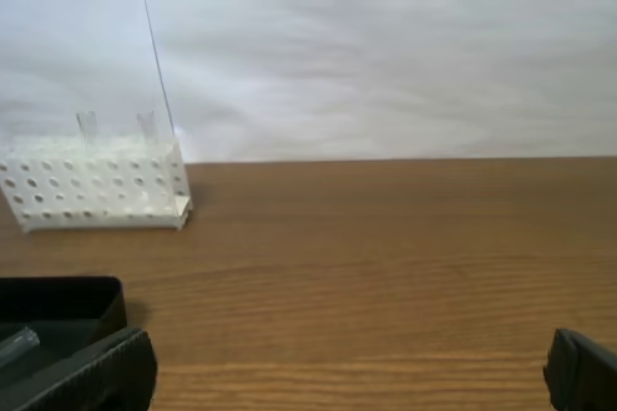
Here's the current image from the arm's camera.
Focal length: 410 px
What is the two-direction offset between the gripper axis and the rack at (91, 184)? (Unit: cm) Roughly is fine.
28 centimeters left and 9 centimeters down.
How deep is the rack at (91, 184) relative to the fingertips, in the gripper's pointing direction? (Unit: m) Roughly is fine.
Approx. 0.33 meters.
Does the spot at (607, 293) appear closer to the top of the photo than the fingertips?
Yes.
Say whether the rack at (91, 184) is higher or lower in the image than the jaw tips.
Higher.
